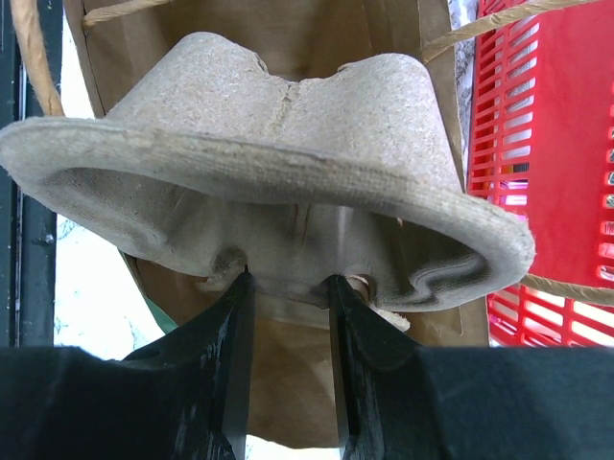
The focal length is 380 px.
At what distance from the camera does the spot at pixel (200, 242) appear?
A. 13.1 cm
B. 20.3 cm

A

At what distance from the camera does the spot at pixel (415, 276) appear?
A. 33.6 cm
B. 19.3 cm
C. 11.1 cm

C

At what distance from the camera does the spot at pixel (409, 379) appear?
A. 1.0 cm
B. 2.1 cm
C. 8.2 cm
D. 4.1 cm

D

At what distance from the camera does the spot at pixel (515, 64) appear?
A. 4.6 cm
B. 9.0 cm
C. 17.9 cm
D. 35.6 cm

D

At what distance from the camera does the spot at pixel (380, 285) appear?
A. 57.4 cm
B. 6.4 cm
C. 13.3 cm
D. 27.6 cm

C

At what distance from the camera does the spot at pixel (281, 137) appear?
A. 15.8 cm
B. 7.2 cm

B

